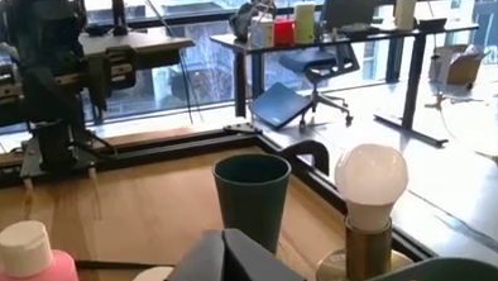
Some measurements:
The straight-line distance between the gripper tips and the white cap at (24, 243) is 0.155 meters.
